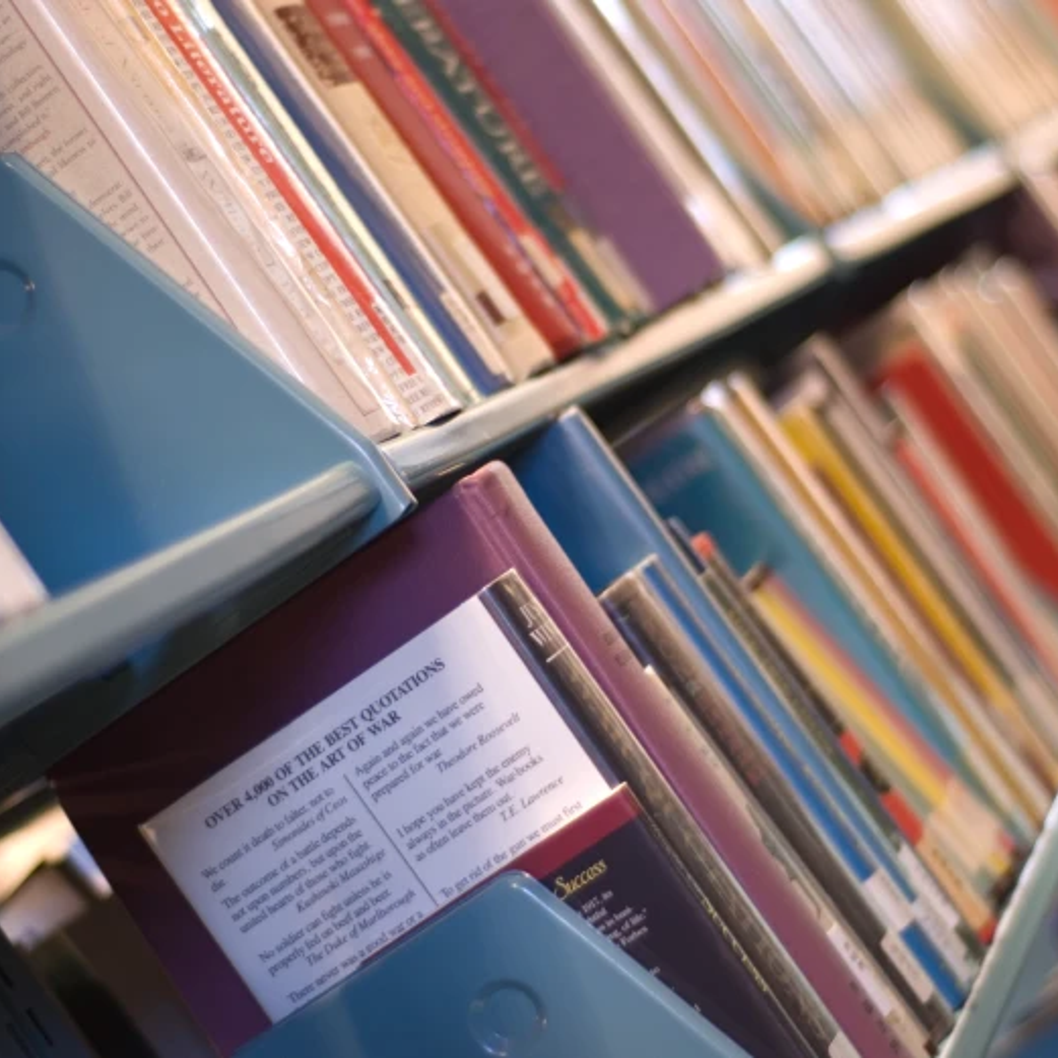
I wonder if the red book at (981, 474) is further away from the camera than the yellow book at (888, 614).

Yes

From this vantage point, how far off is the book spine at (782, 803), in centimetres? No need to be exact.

~70cm

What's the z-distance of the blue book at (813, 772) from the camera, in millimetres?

~719mm

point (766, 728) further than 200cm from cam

No

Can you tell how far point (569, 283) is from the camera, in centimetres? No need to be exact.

~73cm

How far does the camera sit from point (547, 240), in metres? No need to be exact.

~0.73m

